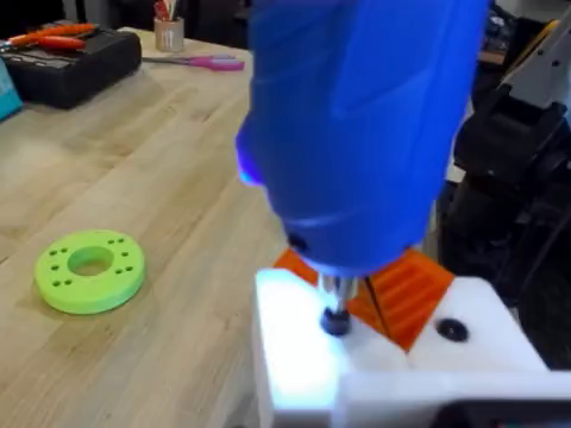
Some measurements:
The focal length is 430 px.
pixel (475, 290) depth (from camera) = 10.9 centimetres
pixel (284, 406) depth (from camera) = 7.9 centimetres
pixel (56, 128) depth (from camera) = 56.4 centimetres
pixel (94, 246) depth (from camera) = 37.1 centimetres
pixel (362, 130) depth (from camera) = 7.5 centimetres
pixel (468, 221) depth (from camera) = 47.7 centimetres
